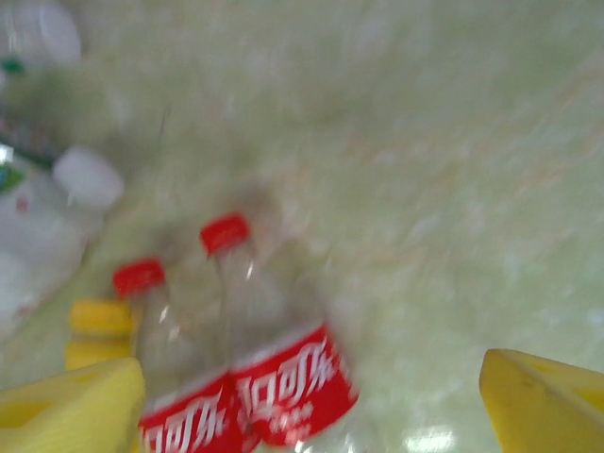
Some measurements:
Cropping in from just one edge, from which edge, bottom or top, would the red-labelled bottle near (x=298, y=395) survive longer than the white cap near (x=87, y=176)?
top

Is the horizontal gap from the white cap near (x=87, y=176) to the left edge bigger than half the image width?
no

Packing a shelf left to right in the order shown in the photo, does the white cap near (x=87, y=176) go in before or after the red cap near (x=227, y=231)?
before

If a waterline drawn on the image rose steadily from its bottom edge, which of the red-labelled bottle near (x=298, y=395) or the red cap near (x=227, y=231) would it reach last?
the red cap

